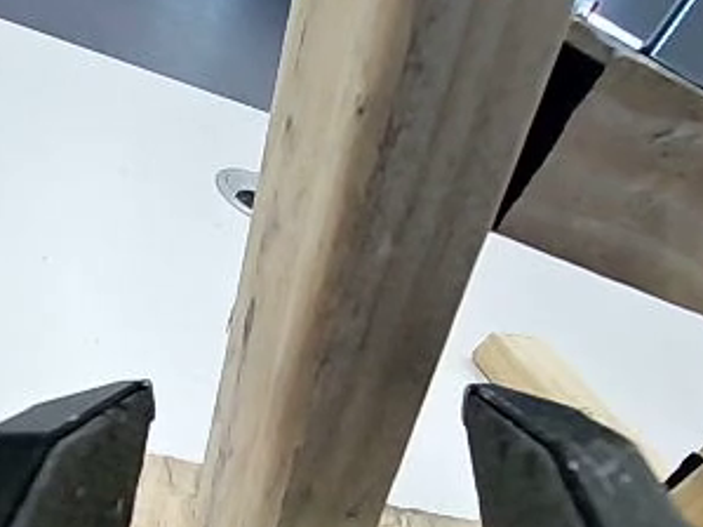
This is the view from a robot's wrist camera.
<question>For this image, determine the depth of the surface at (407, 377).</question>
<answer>~3.5 in.</answer>
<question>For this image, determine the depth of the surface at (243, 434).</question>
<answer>~3.8 in.</answer>
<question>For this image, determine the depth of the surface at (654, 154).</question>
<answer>~3.9 in.</answer>
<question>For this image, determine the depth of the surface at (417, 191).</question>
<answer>~3.1 in.</answer>
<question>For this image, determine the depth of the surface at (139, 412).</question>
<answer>~3.6 in.</answer>
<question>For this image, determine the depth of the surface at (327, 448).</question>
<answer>~3.5 in.</answer>
